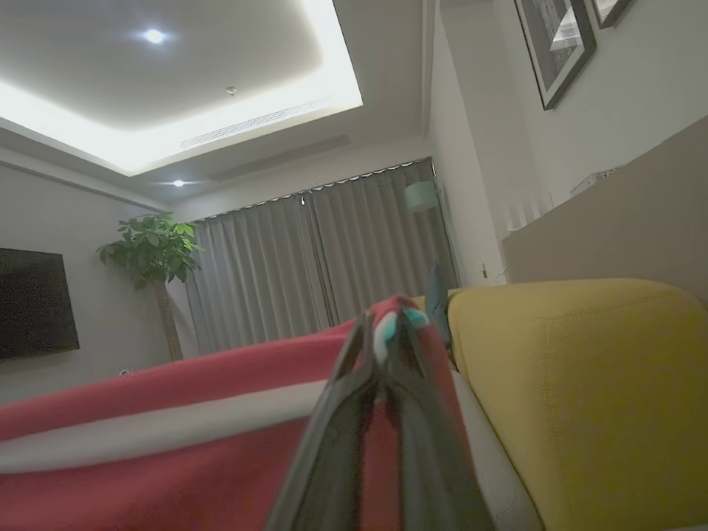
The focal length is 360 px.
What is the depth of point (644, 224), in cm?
70.0
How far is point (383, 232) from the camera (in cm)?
390.5
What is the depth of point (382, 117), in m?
3.403
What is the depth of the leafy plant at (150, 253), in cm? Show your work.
Real size ≈ 59.1 cm
Endpoints: (145, 215), (154, 279)
Size in pixels = sqrt((154 - 145)^2 + (279 - 215)^2) = 65 px
Depth = focal length * real size / size in pixels = 360 * 59.1 / 65 = 327.3 cm
